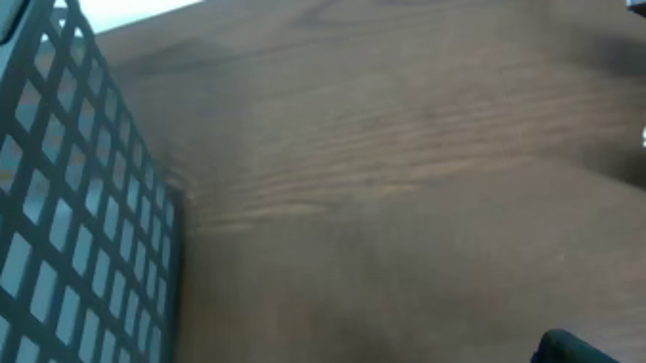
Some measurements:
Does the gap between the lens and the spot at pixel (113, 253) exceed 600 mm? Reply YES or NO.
NO

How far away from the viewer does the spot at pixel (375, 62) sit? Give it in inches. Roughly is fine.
23 in

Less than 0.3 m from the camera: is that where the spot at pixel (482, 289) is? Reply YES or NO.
NO

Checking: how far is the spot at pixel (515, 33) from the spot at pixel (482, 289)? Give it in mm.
251 mm

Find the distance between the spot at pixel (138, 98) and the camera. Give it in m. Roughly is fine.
0.64 m

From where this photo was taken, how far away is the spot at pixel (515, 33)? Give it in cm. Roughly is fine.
56 cm

